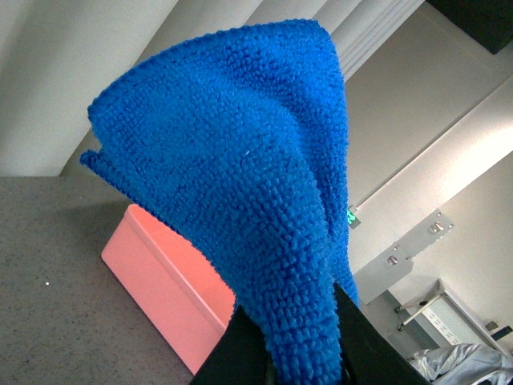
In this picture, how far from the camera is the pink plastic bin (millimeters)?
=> 429
